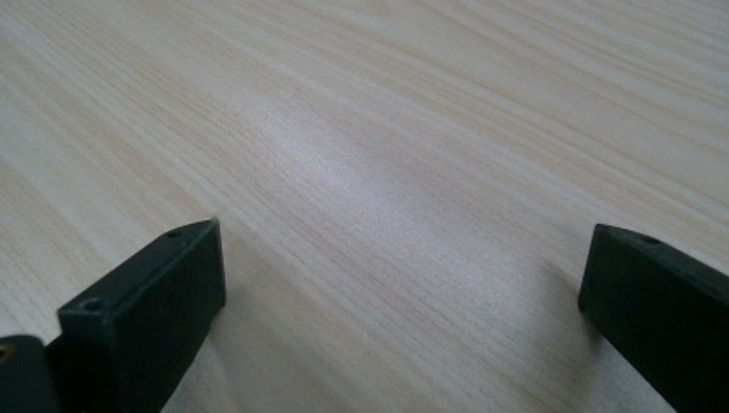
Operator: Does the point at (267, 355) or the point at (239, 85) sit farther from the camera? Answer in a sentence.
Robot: The point at (239, 85) is further away.
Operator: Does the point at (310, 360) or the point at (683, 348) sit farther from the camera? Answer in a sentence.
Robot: The point at (310, 360) is further away.
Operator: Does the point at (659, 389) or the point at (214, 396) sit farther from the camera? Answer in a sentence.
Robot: The point at (214, 396) is further away.
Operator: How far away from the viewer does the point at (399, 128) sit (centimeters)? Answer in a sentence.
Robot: That's 12.5cm.
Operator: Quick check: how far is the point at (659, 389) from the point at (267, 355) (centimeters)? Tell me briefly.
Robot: Looks like 8.1cm.
